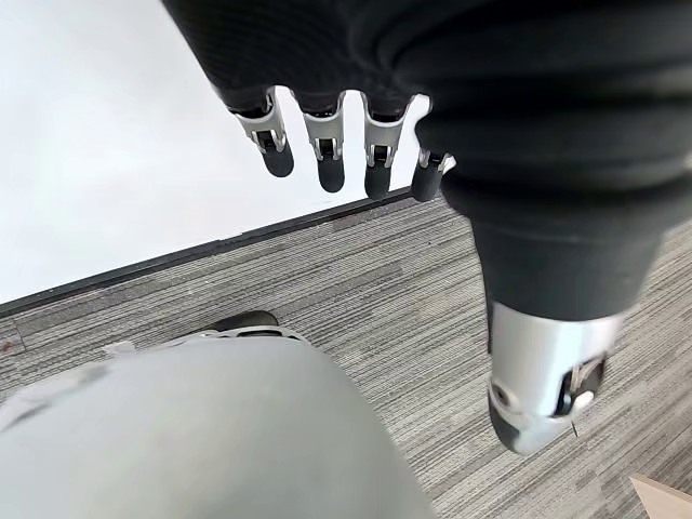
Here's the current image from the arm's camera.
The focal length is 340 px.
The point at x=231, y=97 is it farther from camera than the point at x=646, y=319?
no
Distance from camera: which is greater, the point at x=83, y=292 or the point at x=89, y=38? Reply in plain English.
The point at x=83, y=292 lies farther out.
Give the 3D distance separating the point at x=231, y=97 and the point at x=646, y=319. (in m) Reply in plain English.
Straight line: 1.176 m.
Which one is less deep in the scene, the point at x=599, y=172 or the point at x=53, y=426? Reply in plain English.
That would be the point at x=599, y=172.
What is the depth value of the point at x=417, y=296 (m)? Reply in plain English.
0.684 m.
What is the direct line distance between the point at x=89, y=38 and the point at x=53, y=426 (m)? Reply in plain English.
Just about 0.275 m.
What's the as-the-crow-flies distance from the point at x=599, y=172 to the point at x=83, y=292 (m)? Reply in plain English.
The distance is about 0.644 m.
